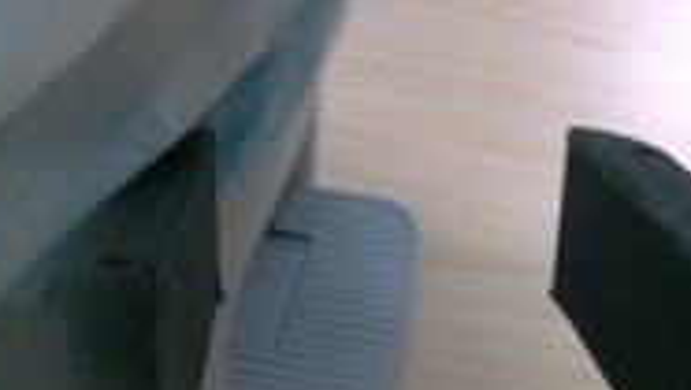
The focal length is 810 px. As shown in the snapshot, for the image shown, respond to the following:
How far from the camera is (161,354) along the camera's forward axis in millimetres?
73

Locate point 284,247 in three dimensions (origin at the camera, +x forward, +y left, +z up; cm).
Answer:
(20.4, 1.6, -1.3)

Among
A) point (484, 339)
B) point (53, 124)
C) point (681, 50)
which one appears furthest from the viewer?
point (681, 50)

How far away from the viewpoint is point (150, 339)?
2.81 inches

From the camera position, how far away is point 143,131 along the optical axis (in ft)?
0.300

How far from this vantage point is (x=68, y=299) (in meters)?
0.071

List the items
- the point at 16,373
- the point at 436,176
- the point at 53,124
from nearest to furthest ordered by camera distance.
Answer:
the point at 16,373 < the point at 53,124 < the point at 436,176

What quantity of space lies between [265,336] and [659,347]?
11.9 cm

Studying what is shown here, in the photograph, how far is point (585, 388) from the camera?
0.702 feet

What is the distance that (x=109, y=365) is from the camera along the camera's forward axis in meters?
0.072

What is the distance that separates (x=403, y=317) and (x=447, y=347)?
0.111 feet

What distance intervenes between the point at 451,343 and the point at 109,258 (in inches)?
6.26

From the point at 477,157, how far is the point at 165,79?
0.190 m

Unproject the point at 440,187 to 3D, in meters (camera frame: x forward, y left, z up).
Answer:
(0.262, -0.030, 0.003)

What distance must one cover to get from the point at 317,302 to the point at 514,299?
0.220 feet

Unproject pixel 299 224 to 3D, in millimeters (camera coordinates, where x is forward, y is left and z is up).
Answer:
(209, 12, -7)

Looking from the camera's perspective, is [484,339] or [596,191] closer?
[596,191]

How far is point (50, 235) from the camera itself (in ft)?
0.287

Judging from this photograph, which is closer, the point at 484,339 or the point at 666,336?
the point at 666,336

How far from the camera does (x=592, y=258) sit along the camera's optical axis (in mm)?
92

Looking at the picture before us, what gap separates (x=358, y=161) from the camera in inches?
10.56

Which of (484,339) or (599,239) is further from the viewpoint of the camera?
(484,339)
